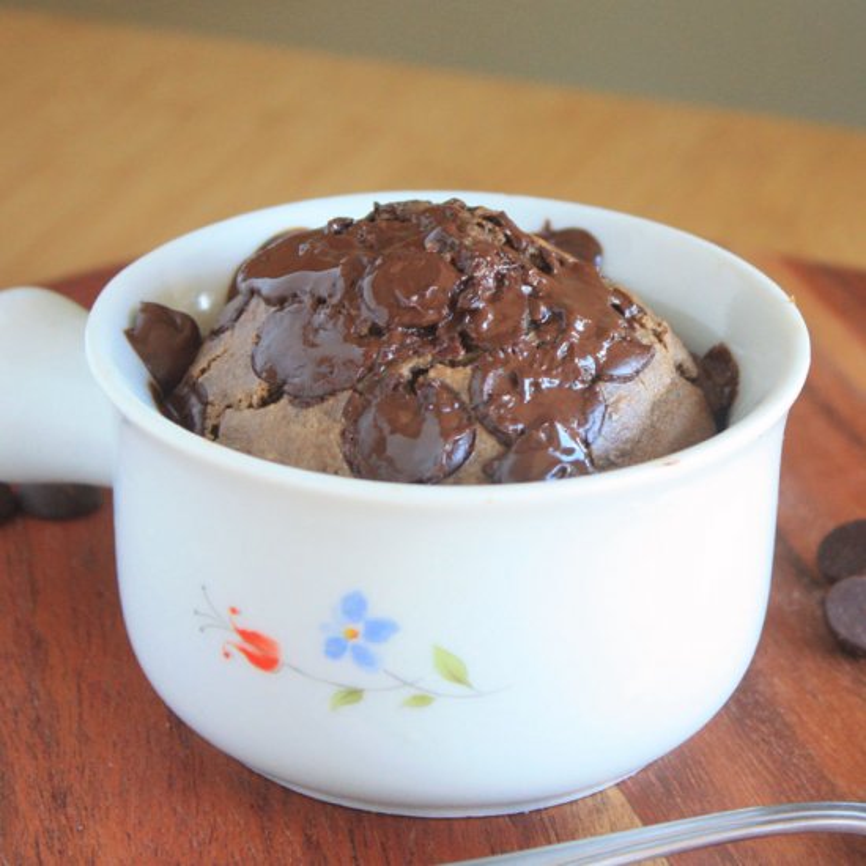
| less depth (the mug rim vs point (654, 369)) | the mug rim |
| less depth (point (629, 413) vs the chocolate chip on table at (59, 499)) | point (629, 413) |
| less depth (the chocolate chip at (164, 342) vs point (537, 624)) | point (537, 624) |
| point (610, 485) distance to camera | 258 mm |
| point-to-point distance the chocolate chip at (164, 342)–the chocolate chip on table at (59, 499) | 55 mm |
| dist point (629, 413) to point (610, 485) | 36 mm |
